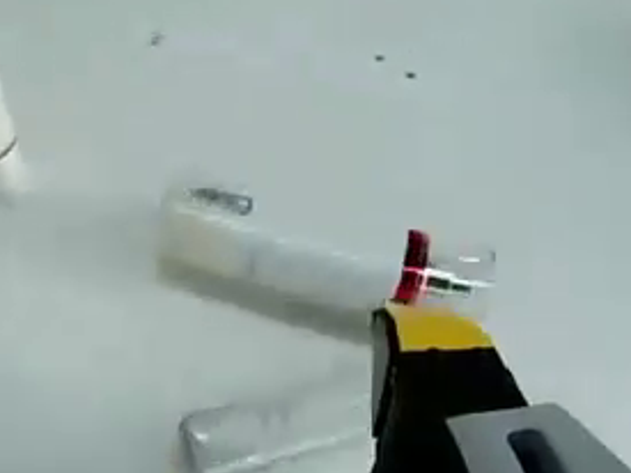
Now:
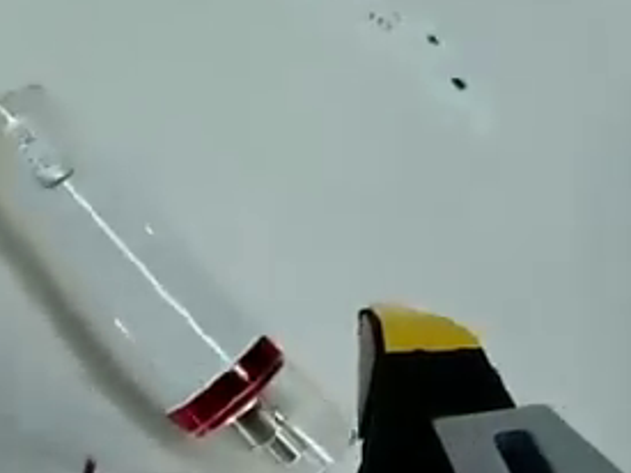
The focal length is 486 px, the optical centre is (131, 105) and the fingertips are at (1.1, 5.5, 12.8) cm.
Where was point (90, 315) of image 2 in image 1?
[333, 300]
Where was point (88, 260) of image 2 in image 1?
[301, 266]
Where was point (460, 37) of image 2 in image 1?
[397, 46]
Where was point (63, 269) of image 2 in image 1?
[290, 282]
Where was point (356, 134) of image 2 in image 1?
[375, 131]
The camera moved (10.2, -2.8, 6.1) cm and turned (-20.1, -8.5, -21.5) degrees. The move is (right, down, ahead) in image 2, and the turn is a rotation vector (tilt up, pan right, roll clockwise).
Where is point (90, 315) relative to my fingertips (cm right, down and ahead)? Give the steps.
In image 1: (333, 300)
Lens distortion: noticeable, but triangulation still works here
Without the rotation = (333, 300) rotated by (20.1, 8.5, 21.5) degrees = (343, 199)
Shift in x = 343 − 90 = 253 px
Pixels from centre = 343 − 131 = 212 px
Depth = (focal length × move right − pixels from centre × move ahead) / shift = (486 × 10.2 − 212 × 6.1) / 253 = (4957.2 − 1293.2) / 253 = 3664 / 253 = 14.5 cm
Right of the camera ≈ -1.3 cm
Down from the camera ≈ 6.7 cm
From the fingertips = (right, down, depth) − fingertips = (-1.3, 6.7, 14.5) − (1.1, 5.5, 12.8) = (-2.4, 1.2, 1.7) cm
Between the fingers? no
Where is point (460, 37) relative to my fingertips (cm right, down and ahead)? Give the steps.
In image 1: (397, 46)
Lens distortion: too large to triangulate
Estimated depth ≈ 25.4 cm
Right of the camera ≈ 20.7 cm
Down from the camera ≈ -4.3 cm
From the fingertips = (right, down, depth) − fingertips = (20.7, -4.3, 25.4) − (1.1, 5.5, 12.8) = (19.6, -9.8, 12.6) cm
Between the fingers? no
